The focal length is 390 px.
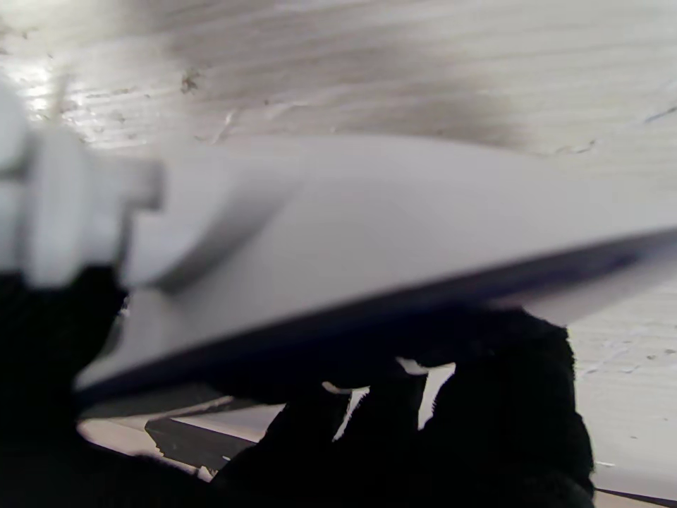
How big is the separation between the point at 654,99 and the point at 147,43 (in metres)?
0.124

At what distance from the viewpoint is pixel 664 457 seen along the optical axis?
28.3 cm

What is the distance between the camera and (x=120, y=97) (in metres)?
0.114

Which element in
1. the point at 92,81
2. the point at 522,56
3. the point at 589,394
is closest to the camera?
the point at 522,56

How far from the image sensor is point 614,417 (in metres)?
0.240

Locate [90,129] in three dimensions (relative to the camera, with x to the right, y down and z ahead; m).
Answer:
(-0.085, -0.043, 0.127)

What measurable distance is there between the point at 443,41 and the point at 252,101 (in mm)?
52

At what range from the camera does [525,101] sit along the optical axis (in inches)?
3.77

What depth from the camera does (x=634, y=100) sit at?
9.1 cm

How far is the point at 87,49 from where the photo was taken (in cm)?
10.3

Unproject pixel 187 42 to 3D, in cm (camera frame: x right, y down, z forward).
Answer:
(-3.9, -5.4, 9.7)

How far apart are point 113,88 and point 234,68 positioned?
0.137 ft

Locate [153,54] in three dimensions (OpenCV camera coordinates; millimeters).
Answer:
(-50, -54, 101)

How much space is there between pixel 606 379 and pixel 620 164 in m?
0.148

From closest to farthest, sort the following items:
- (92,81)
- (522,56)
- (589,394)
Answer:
1. (522,56)
2. (92,81)
3. (589,394)

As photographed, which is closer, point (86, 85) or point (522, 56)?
point (522, 56)

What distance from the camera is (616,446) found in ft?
0.930

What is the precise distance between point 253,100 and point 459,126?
57mm

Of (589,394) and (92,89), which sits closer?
(92,89)

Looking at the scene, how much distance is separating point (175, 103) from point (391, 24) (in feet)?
0.216

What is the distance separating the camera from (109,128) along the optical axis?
0.410ft

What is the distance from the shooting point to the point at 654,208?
10.8 centimetres

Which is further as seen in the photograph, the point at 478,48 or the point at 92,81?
the point at 92,81
